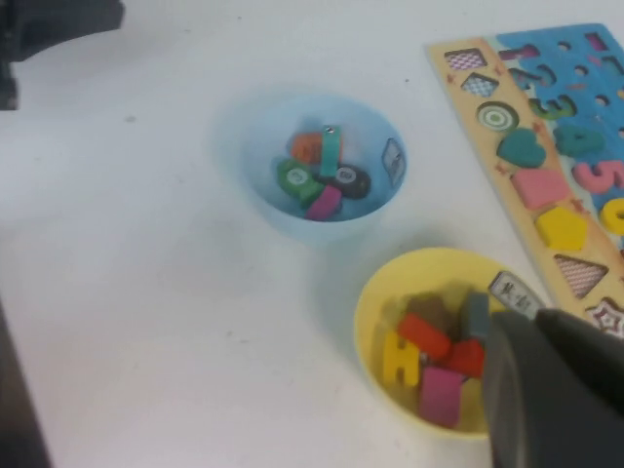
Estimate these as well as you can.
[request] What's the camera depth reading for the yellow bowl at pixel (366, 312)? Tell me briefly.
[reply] The camera is 38.0 cm from the yellow bowl at pixel (366, 312).
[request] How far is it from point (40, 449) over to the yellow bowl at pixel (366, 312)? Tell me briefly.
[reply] About 21.2 cm apart.
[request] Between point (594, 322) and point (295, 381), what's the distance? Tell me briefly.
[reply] They're about 20.9 cm apart.
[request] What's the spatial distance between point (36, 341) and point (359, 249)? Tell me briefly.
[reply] Best guess: 23.0 cm.
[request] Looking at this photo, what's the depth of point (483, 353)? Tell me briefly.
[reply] Around 36.7 cm.
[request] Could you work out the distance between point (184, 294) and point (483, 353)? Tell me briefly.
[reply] That's roughly 20.2 cm.
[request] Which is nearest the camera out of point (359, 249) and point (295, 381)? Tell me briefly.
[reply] Point (295, 381) is closer.
